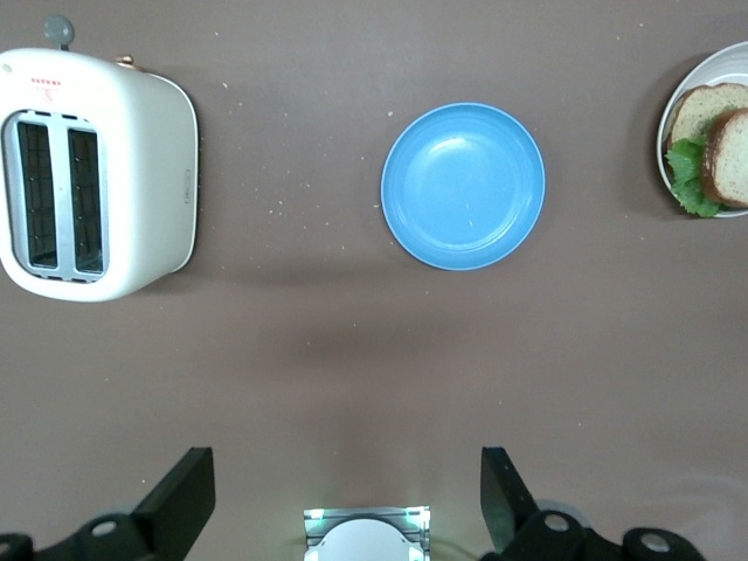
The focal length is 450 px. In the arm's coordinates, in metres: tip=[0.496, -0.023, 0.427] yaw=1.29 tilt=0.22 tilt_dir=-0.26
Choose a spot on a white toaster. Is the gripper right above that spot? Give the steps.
White toaster: at (99, 133)
Spot straight below the gripper: (367, 230)
Error right in the image ≈ -0.225 m
Error up in the image ≈ 0.120 m
Image right, in the arm's axes = (cos(yaw), sin(yaw)) = (cos(1.29), sin(1.29)) = (0.277, 0.961)
Image up, in the arm's axes = (-sin(yaw), cos(yaw)) = (-0.961, 0.277)
Move = error right × image right + error up × image up = -0.225 × (0.277, 0.961) + 0.120 × (-0.961, 0.277) = (-0.178, -0.183) m
Goal = tip + move = (0.496, -0.023) + (-0.178, -0.183) = (0.318, -0.206) m
Distance to move = √((-0.178)² + (-0.183)²) = 0.255 m
Lined up (within 0.02 m)? 0.255 ≥ 0.02, so no
